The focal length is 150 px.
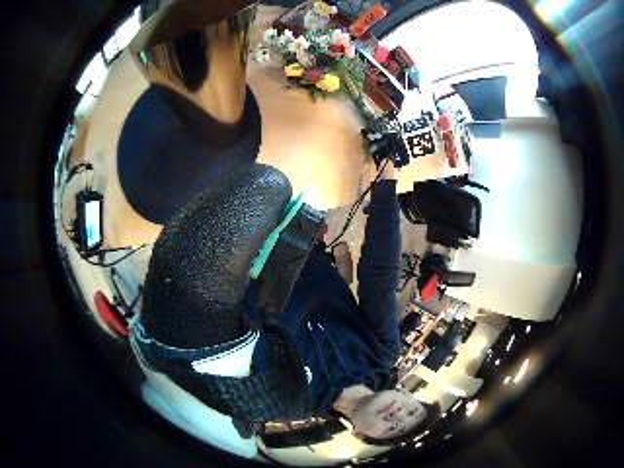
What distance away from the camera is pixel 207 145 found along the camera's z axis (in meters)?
0.26

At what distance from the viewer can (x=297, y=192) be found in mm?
372
